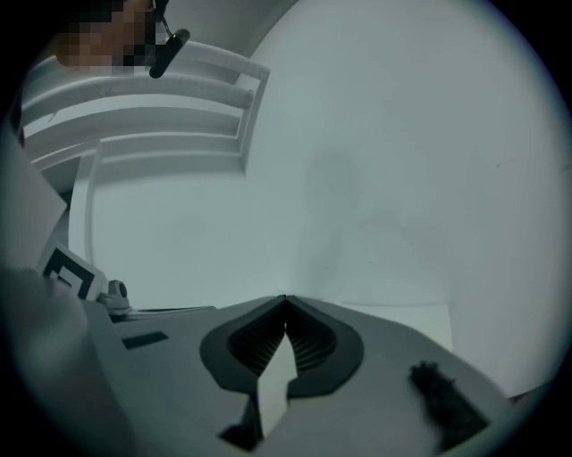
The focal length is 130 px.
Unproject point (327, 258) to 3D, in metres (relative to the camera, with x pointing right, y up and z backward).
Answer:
(0.153, -0.117, -0.492)

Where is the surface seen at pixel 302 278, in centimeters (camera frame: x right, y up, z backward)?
(7.3, -23.9, -61.1)

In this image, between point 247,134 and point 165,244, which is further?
point 247,134

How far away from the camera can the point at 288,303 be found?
9.7cm

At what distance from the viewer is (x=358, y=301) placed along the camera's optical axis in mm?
410

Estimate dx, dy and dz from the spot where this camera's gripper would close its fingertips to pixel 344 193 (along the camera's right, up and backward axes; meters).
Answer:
(0.189, 0.161, -0.295)

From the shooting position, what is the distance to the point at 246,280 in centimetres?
71.2

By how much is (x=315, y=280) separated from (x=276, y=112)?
0.81 m

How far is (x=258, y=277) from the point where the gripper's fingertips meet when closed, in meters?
0.72

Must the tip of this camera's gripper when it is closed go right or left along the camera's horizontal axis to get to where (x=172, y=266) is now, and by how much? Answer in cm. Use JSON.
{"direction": "left", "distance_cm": 52.4}

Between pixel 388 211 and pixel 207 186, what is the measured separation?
85.6 centimetres

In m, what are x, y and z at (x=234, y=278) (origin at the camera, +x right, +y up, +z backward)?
(-0.282, -0.273, -0.675)

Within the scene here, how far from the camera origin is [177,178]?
60.0cm

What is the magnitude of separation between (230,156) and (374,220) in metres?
0.95

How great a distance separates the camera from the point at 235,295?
64.7cm

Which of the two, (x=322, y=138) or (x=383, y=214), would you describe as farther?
(x=322, y=138)

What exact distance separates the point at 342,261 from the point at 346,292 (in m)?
0.12

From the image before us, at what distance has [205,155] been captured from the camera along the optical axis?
0.73 m

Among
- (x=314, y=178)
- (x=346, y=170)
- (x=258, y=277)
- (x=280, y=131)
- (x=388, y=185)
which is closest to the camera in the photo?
(x=388, y=185)

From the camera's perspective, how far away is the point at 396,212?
0.30 metres

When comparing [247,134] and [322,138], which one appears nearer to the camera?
[322,138]

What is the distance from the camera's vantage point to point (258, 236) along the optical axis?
0.84 metres

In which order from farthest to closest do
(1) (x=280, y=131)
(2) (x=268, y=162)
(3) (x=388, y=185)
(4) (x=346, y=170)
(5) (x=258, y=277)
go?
(5) (x=258, y=277)
(2) (x=268, y=162)
(1) (x=280, y=131)
(4) (x=346, y=170)
(3) (x=388, y=185)

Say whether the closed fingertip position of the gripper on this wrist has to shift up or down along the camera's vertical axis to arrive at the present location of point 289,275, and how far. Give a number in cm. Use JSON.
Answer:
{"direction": "down", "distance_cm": 19.9}

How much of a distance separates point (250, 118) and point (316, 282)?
3.394ft

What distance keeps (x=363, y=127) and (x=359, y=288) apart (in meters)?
0.51

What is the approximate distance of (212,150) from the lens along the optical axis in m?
0.77
